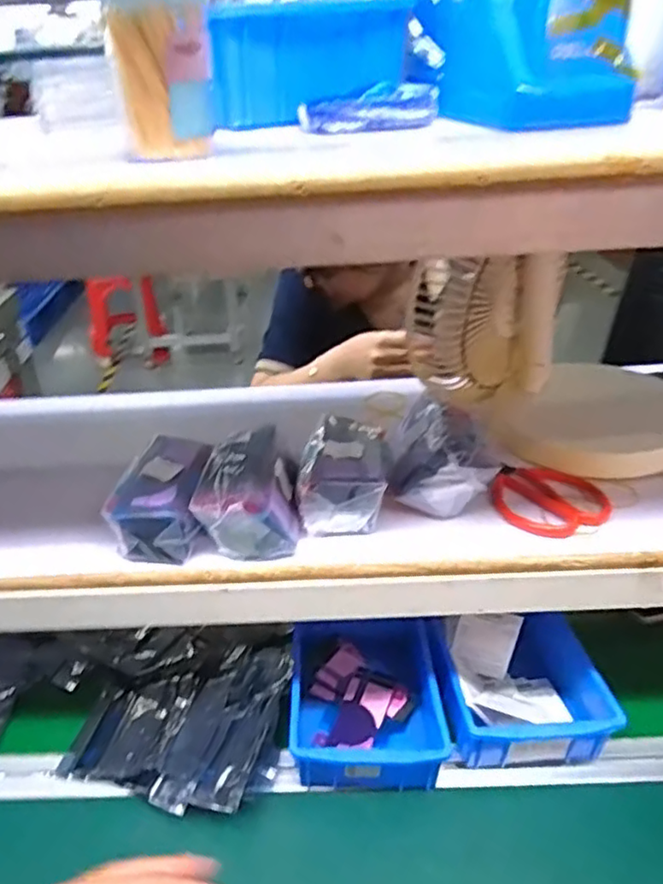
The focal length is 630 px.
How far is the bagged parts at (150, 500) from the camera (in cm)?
50.0
